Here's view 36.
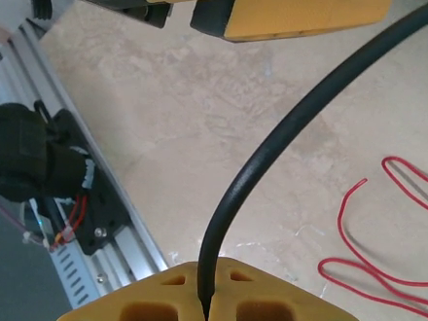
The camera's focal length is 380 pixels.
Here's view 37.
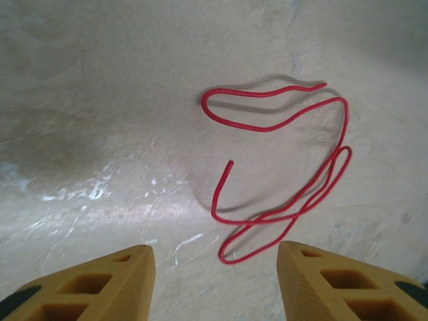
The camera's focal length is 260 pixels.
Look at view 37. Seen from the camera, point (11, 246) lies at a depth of 119 mm.
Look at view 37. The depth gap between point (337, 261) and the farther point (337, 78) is 121 mm.
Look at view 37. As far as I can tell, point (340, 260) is 75 mm from the camera.
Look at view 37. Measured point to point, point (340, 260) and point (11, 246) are 138 mm apart.
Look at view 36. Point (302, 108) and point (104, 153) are 441 mm apart.
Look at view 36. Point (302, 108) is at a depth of 64 mm.
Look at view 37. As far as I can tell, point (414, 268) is 381 mm from the camera.
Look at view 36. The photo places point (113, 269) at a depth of 434 mm.
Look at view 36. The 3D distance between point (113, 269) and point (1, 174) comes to 160 mm.
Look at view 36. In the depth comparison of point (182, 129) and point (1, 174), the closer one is point (1, 174).
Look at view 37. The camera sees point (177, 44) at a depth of 132 mm.
